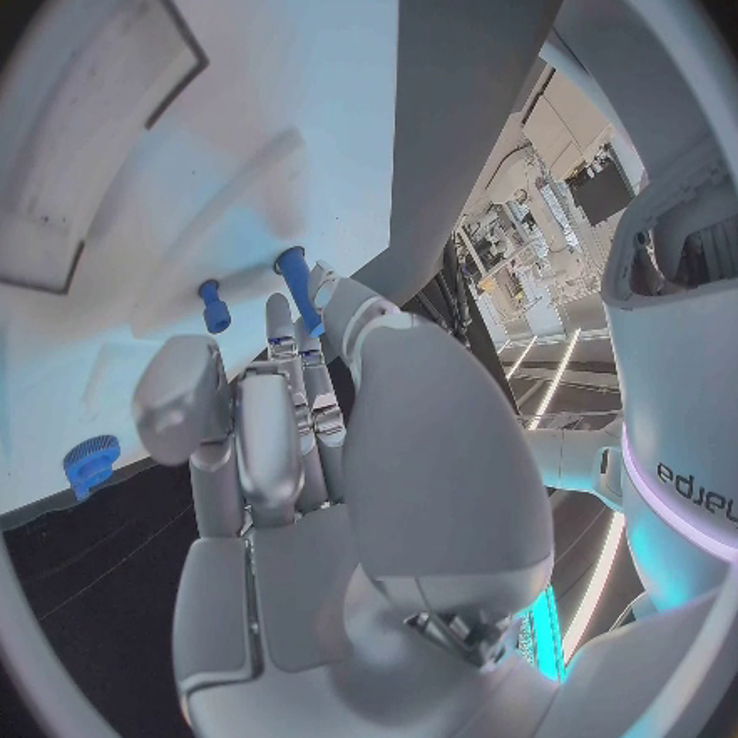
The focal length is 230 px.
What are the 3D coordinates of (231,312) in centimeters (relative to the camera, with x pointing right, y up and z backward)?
(-9.0, 3.0, -13.0)

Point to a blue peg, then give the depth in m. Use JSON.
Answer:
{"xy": [295, 283], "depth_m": 0.119}

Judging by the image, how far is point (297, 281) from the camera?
0.12 metres

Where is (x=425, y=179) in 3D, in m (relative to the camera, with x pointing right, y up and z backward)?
(0.047, 0.125, -0.158)

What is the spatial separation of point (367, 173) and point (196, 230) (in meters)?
0.10

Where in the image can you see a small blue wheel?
[86, 462]

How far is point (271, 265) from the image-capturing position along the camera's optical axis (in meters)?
0.12

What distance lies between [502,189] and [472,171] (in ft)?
8.17

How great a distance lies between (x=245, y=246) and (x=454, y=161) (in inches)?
7.03

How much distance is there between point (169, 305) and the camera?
86 millimetres

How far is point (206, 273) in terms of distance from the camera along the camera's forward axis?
8.9 cm

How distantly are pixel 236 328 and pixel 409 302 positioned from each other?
576mm

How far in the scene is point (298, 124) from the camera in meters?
0.06

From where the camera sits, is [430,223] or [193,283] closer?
[193,283]

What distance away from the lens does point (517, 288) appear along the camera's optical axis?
315.6 centimetres

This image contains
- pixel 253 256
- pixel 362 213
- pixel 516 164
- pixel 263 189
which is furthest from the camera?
pixel 516 164

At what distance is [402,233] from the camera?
8.80 inches

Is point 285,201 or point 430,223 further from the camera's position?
point 430,223

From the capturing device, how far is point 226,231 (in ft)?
0.26
